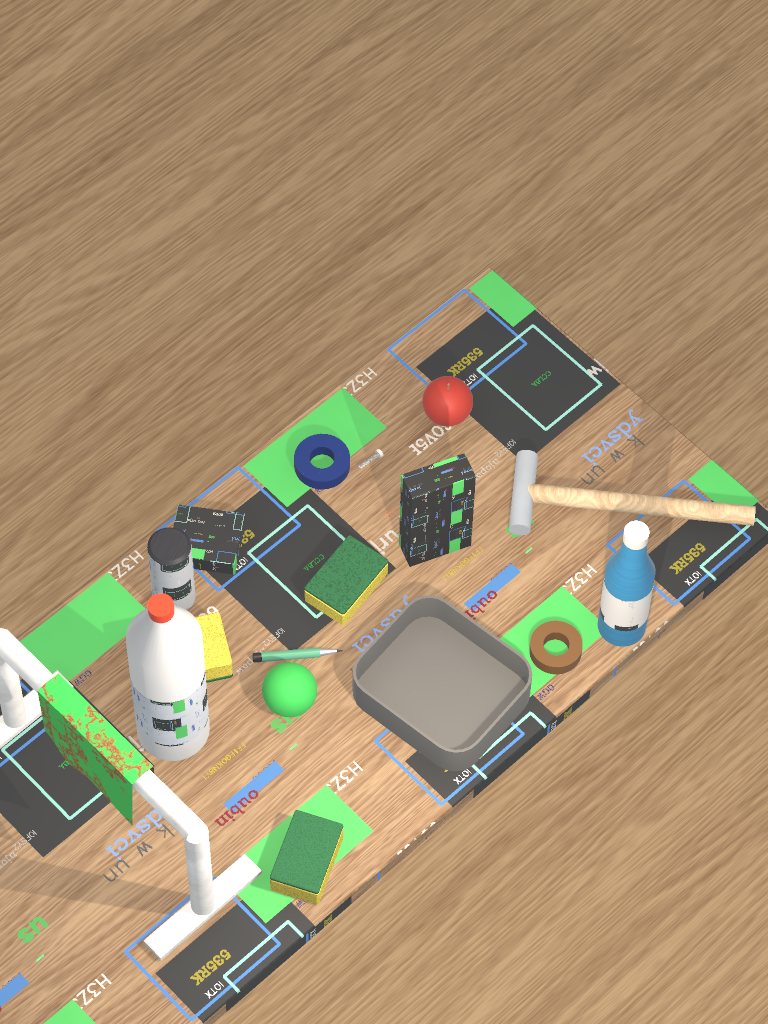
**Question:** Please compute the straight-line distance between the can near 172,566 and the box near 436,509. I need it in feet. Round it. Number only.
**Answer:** 1

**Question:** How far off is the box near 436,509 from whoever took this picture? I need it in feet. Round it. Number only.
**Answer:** 13

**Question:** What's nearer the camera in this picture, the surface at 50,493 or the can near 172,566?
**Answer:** can near 172,566

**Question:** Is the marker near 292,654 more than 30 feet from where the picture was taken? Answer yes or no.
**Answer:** no

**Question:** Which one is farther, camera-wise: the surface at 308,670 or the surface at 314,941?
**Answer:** surface at 314,941

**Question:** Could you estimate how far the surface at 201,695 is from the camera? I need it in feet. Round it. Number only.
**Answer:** 12

